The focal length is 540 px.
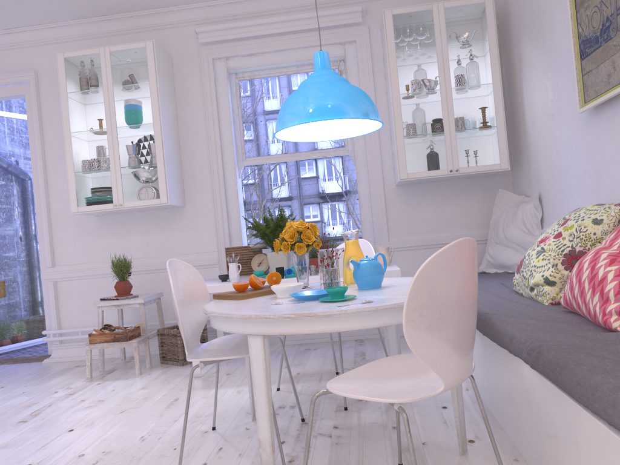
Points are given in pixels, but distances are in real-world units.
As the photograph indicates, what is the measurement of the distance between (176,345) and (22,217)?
268cm

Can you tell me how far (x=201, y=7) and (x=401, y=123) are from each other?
200 cm

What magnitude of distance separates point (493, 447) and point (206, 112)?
12.0 ft

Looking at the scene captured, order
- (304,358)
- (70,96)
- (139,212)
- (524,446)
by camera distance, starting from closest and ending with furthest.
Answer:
1. (524,446)
2. (304,358)
3. (70,96)
4. (139,212)

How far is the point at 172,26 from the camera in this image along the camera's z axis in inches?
182

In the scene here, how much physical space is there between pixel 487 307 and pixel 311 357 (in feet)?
5.71

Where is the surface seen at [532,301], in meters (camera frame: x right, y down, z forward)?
(1.03, 0.32, 2.49)

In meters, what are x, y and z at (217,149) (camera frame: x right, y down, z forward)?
(-0.79, -0.71, 4.59)

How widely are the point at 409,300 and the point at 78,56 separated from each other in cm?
395

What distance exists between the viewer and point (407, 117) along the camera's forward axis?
13.3ft

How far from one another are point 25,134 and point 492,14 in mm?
4722

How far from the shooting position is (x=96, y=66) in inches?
169

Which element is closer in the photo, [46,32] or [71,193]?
[71,193]

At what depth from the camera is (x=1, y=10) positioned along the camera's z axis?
434 cm

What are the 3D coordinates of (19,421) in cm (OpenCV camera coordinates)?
(-163, 106, 302)

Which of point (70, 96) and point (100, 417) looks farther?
point (70, 96)

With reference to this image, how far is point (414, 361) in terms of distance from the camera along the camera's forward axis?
1775 mm

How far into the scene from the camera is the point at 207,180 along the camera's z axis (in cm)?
460

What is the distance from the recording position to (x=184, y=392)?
331 cm

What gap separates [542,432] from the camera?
5.64 feet

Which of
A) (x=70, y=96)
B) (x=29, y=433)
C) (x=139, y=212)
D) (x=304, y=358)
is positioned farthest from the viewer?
(x=139, y=212)

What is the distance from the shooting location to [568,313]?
2.11 meters

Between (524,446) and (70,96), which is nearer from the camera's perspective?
(524,446)
